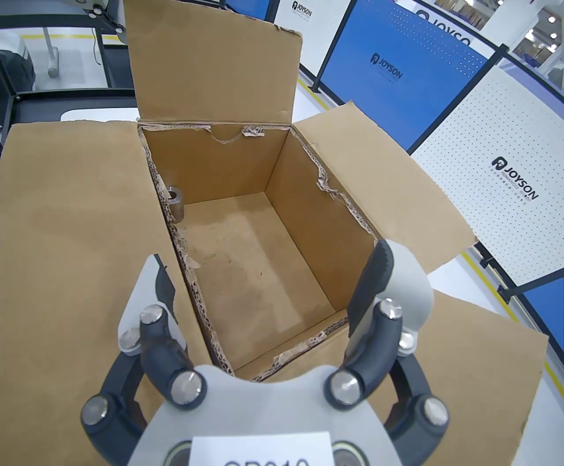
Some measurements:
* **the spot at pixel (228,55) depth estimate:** 25.5 centimeters.
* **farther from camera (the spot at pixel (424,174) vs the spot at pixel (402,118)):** The spot at pixel (402,118).
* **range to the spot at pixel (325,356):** 17.5 centimeters.
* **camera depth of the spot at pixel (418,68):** 173.6 centimeters.
